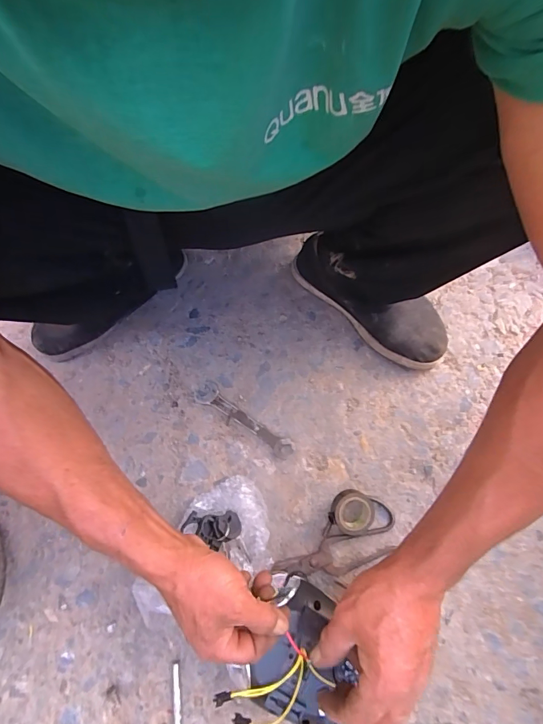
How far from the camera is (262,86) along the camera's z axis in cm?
19.5

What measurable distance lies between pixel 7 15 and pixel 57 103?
0.04 meters

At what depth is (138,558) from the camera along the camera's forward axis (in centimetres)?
31.4

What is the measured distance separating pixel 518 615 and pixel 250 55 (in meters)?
0.58

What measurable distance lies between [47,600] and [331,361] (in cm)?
46.7

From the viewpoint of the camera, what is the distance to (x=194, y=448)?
530 millimetres

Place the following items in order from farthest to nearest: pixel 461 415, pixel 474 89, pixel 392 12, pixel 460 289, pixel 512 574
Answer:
pixel 460 289
pixel 461 415
pixel 512 574
pixel 474 89
pixel 392 12

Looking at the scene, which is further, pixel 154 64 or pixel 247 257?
pixel 247 257

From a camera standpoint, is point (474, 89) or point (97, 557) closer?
point (474, 89)

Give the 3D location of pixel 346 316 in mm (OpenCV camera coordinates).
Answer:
(111, -68, 578)

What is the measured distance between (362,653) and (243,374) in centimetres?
35.3

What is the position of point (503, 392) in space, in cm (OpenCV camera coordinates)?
(17.9, 2.4, 30.1)

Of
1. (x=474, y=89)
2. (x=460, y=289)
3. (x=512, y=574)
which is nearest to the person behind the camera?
(x=474, y=89)

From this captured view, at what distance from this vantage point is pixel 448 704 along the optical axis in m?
0.41

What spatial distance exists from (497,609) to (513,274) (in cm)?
46.9

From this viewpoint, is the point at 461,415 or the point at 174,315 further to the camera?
the point at 174,315

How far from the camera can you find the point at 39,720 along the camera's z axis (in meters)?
0.42

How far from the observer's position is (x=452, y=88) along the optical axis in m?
0.23

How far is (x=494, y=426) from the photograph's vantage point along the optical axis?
296 millimetres

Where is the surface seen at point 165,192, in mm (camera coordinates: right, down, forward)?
(-80, -128, 295)

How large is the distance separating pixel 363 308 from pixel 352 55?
35.1cm

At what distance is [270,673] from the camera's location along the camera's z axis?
37.5cm

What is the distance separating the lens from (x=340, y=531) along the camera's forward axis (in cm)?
47.4
